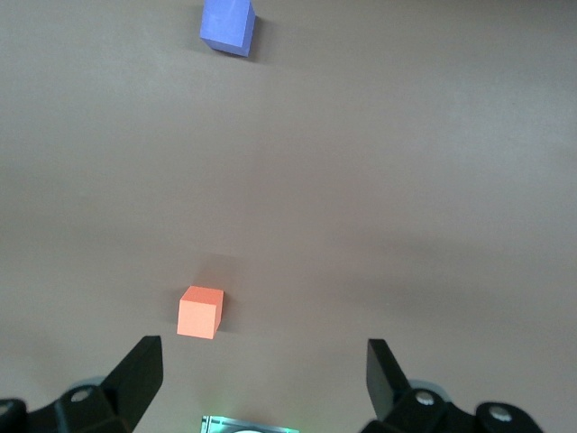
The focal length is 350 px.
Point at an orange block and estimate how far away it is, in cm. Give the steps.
Pixel: (200, 312)
Opposite edges: (196, 336), (203, 287)
Size in pixels = sqrt((203 - 196)^2 + (336 - 287)^2) = 49 px
Physical size: about 8.2 cm
Distance from the camera = focal length * physical size / size in pixels = 350 * 8.2 / 49 = 58.6 cm
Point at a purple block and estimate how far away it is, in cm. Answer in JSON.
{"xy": [226, 25], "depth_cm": 46.9}
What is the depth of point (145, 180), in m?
0.577
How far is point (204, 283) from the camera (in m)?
0.618
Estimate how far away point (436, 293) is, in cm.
61.5
